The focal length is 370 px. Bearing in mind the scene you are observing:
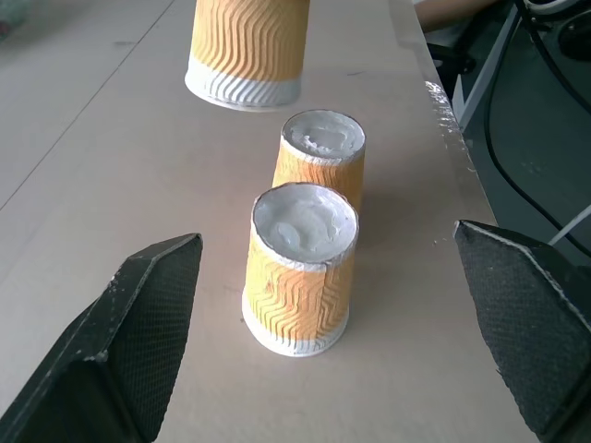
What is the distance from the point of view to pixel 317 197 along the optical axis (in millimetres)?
188

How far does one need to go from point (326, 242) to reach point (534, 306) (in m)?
0.11

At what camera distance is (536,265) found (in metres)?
0.07

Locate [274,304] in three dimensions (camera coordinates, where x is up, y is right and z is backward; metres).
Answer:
(-0.042, -0.011, -0.186)

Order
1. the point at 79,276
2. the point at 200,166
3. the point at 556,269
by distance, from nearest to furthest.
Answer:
1. the point at 556,269
2. the point at 79,276
3. the point at 200,166

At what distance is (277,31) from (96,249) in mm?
199

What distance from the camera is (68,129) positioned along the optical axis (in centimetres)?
34.2

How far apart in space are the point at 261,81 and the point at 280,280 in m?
0.09

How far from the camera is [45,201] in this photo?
28.4 centimetres

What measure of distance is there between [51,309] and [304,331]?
0.533 feet

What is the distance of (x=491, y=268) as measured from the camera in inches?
3.23

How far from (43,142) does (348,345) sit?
31.9 centimetres

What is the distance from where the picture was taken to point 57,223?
27.1cm

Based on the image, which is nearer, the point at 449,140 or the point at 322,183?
the point at 322,183

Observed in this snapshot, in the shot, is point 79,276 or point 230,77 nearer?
point 230,77

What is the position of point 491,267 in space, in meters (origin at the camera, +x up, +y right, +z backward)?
(-0.010, 0.045, -0.082)

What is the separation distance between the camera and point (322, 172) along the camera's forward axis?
21.0 cm

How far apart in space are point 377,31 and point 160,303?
54.3 centimetres

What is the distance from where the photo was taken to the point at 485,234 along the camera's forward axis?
8.6 centimetres

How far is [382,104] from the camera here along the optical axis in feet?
1.30

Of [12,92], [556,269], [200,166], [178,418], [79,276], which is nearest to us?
[556,269]

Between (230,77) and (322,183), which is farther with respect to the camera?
(322,183)

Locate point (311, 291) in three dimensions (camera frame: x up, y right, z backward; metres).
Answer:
(-0.033, 0.007, -0.172)
